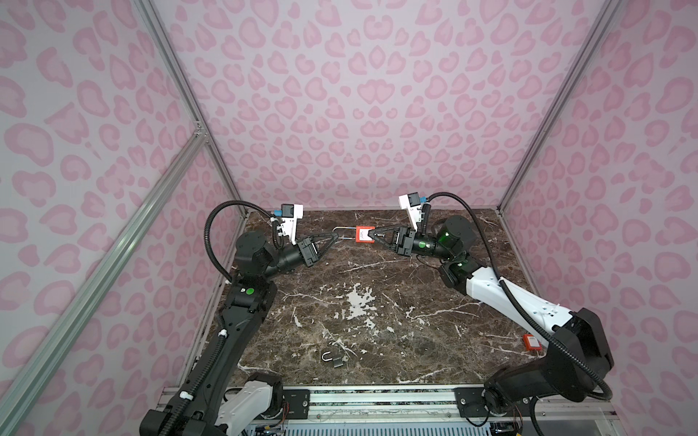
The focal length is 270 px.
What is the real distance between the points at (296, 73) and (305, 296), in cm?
73.0
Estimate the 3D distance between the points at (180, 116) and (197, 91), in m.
0.10
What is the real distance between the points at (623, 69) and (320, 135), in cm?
87.5
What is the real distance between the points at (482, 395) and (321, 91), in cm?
103.1
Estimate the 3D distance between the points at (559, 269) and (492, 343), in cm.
36.3
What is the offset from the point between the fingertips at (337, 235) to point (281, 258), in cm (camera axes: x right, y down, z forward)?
-11.6, 4.8, -6.4
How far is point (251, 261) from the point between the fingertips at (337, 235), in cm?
21.7
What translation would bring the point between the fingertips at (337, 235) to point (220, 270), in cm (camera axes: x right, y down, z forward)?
-22.3, 6.8, -11.5
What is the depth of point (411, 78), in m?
0.86
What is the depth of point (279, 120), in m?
0.96
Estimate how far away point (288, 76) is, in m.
0.85
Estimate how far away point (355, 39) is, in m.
0.78
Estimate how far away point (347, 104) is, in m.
0.92
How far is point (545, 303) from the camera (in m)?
0.48
